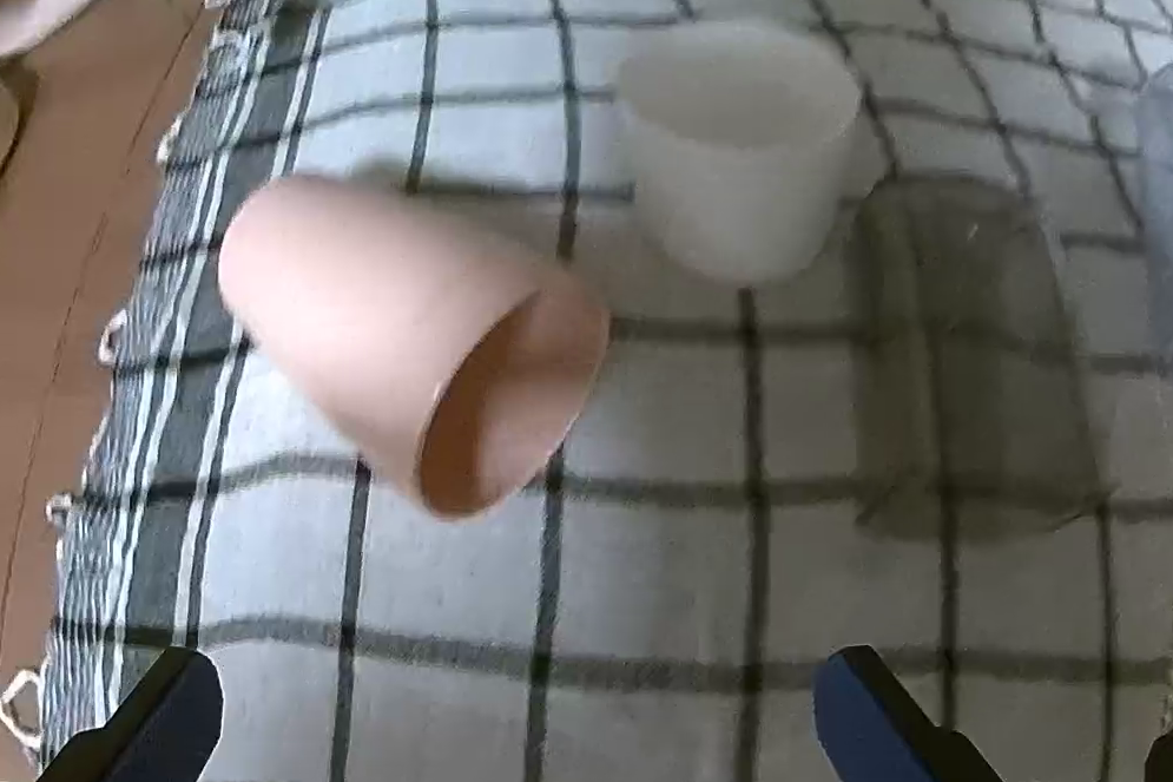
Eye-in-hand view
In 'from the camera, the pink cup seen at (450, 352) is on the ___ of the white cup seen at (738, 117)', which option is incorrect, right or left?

Right

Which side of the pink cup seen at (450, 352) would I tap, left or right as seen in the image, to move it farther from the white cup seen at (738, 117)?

Right

